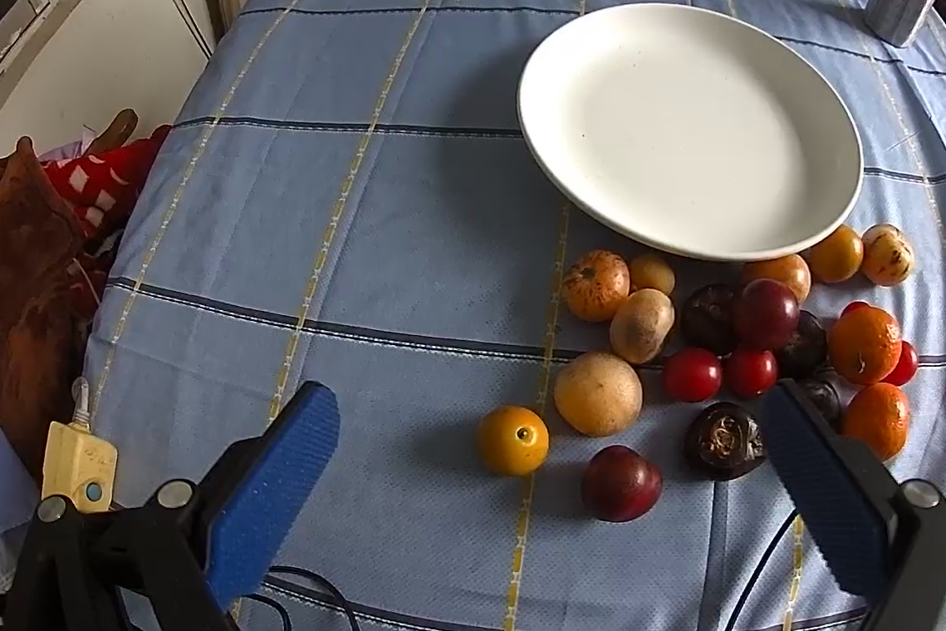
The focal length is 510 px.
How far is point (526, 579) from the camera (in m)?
0.22
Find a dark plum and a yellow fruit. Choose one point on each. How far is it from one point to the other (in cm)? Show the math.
Dark plum: at (620, 482), depth ≈ 22.0 cm
Yellow fruit: at (512, 441), depth ≈ 23.2 cm
Difference in the image plane ≈ 5.4 cm
Depth difference = 23.2 - 22.0 = 1.2 cm
Total distance = √(difference in the image plane² + depth difference²) = √(5.4² + 1.2²) = 5.5 cm
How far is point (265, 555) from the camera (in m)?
0.07
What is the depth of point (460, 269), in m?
0.32
